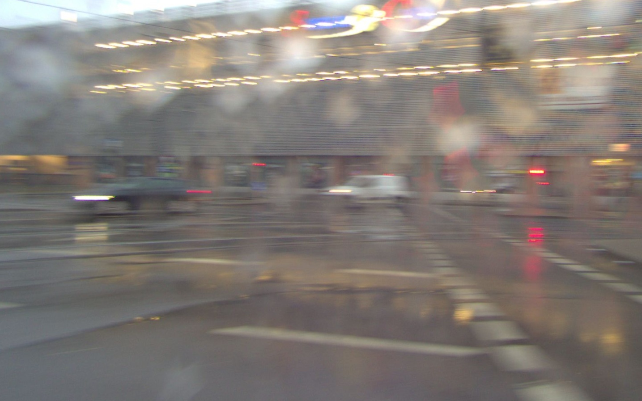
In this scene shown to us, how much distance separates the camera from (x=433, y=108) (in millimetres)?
46375

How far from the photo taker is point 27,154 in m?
71.4

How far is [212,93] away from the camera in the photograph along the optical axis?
5704 cm

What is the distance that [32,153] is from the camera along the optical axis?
72.7 meters

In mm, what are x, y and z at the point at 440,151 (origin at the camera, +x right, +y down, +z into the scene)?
(12883, -5073, 46161)

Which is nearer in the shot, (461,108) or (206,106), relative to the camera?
(461,108)

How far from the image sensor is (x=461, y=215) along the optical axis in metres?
46.2

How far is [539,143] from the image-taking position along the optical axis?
4251 centimetres

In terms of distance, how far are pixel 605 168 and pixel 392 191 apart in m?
10.8

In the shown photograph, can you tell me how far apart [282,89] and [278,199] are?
29.3 m

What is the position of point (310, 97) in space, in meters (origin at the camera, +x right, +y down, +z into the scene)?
(-1.21, -11.65, 51.76)

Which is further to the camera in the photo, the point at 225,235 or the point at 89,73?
the point at 89,73

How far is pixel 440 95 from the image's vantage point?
45.9m

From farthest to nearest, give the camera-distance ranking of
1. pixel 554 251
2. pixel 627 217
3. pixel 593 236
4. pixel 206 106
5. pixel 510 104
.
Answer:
pixel 206 106, pixel 510 104, pixel 627 217, pixel 593 236, pixel 554 251

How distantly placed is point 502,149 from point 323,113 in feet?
67.0

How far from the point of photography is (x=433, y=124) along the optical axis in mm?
46484

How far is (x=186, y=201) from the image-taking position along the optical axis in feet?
62.2

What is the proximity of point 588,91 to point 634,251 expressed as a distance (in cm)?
3941

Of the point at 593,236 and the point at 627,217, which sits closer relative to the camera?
the point at 593,236

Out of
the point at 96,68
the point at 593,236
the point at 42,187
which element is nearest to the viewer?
the point at 593,236

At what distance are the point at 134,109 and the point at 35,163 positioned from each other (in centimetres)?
2394

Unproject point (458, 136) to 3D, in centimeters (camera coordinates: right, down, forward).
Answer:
(1204, -536, 3756)

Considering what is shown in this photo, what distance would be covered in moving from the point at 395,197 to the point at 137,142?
4775 centimetres
